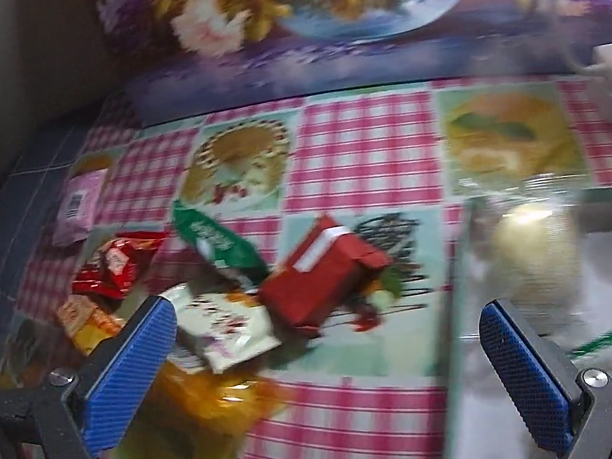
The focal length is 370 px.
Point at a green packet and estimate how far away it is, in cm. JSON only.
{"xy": [217, 239], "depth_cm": 24.3}
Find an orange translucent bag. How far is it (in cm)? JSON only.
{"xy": [205, 391], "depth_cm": 18.1}
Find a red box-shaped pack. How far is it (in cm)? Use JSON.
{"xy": [325, 278], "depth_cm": 22.0}
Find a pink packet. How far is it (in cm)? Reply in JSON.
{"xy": [80, 201], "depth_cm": 34.4}
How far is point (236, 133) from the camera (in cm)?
36.5
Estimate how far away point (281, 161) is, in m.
0.323
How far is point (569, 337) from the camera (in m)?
0.170
